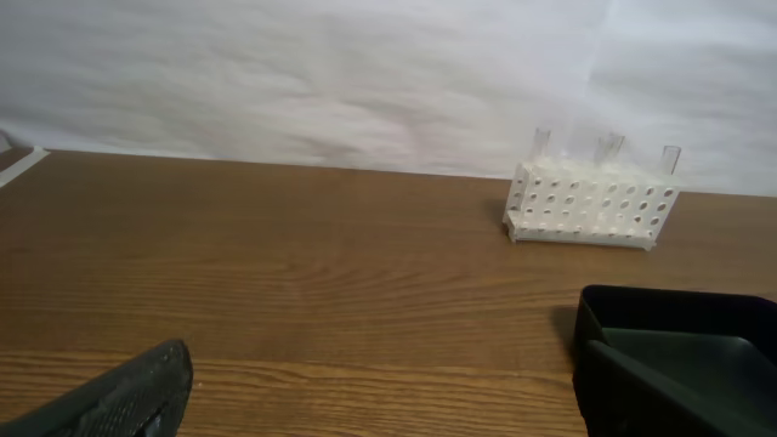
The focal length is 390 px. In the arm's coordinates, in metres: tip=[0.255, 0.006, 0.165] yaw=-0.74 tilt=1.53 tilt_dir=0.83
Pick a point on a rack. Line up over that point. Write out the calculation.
Rack: pixel (588, 208)
Spot straight below the gripper: below the picture
Gap right in the picture ≈ 0.241 m
Gap up in the picture ≈ 0.349 m
Picture right, in the arm's axes = (cos(yaw), sin(yaw)) = (cos(-0.74), sin(-0.74)) = (0.738, -0.674)
Picture up, in the arm's axes = (-sin(yaw), cos(yaw)) = (0.674, 0.738)
Move = gap right × picture right + gap up × picture up = 0.241 × (0.738, -0.674) + 0.349 × (0.674, 0.738) = (0.413, 0.095) m
New position = tip + move = (0.255, 0.006) + (0.413, 0.095) = (0.668, 0.101) m
Length of the move = √(0.413² + 0.095²) = 0.424 m
Lined up to begin with (within 0.02 m)? 0.424 ≥ 0.02, so no
